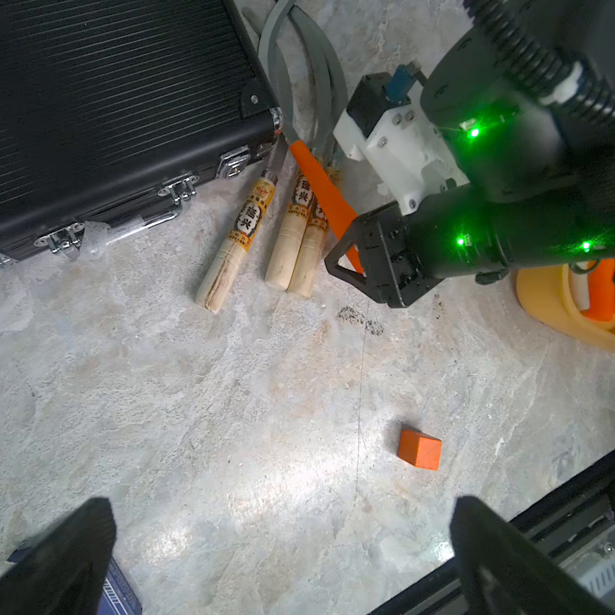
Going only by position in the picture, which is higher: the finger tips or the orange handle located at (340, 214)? In the picture, the orange handle located at (340, 214) appears higher than the finger tips.
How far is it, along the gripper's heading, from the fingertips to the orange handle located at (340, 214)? To be level with the orange handle located at (340, 214), the gripper must still advance 10.1 inches.
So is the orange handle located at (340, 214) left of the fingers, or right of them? For alignment with the orange handle located at (340, 214), the direction of travel is right.
